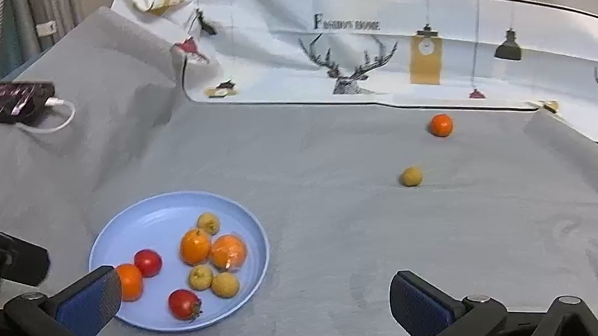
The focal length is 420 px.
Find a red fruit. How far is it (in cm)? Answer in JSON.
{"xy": [147, 261], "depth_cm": 43.1}
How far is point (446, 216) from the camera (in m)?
0.50
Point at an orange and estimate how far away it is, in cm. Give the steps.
Pixel: (197, 241)
Edges: (195, 228), (195, 264)
Size in pixels = 264 - 228 = 36 px
Real size: about 3.9 cm
Depth = focal length * real size / size in pixels = 420 * 3.9 / 36 = 45.5 cm
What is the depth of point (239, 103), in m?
0.74
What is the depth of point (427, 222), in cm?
49.3
